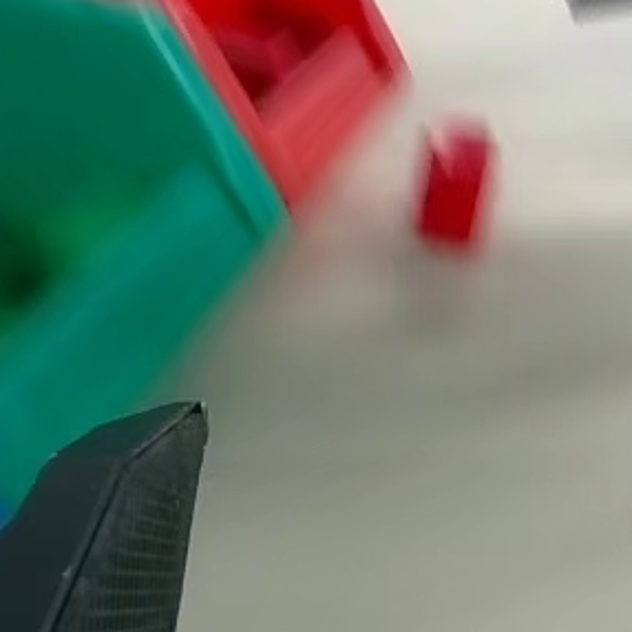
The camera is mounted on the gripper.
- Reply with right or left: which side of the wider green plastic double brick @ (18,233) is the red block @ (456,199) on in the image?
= right
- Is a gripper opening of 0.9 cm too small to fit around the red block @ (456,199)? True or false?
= True.
